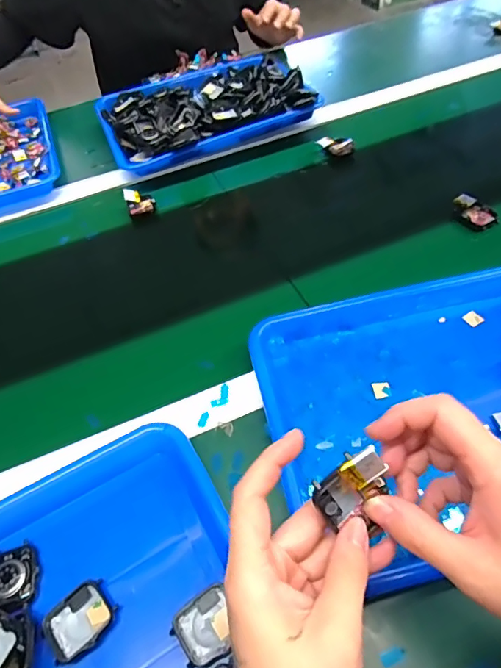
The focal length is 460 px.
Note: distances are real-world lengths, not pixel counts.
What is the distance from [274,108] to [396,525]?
0.622 m

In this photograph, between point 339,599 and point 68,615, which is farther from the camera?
point 68,615

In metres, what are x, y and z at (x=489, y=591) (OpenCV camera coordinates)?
(0.113, 0.121, 0.217)

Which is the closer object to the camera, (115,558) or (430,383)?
(115,558)

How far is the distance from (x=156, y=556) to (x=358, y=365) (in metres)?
0.238

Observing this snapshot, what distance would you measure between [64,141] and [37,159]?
0.131 m

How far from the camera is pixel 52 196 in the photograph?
678 mm

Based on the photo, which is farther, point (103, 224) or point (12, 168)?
point (12, 168)

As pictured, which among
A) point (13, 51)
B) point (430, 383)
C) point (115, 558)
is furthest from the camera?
point (13, 51)

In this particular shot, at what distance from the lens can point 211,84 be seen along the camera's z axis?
30.10 inches

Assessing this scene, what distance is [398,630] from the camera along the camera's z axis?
314 millimetres

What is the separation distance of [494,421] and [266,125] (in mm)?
517

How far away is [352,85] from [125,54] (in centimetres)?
165.6

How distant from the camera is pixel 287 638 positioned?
0.207m

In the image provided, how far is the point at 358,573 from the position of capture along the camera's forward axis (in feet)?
0.755

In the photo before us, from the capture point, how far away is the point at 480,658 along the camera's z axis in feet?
0.975

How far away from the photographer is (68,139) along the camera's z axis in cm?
83.9

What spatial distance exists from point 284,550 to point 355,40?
8.021ft

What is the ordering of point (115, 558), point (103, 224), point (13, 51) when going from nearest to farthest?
1. point (115, 558)
2. point (103, 224)
3. point (13, 51)

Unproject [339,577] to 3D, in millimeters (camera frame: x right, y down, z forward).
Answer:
(44, 120, 227)

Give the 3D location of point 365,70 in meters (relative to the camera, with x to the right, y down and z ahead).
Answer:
(0.554, -1.265, 2.216)

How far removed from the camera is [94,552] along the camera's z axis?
362 mm

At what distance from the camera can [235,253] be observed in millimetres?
1169
